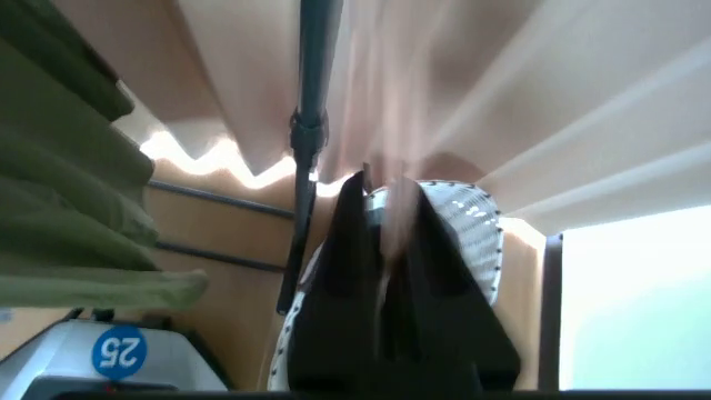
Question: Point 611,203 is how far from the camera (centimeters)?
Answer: 86.4 cm.

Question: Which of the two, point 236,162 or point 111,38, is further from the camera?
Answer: Point 236,162.

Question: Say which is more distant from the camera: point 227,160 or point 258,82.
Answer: Point 227,160.

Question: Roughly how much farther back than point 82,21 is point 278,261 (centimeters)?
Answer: 52.9 cm.

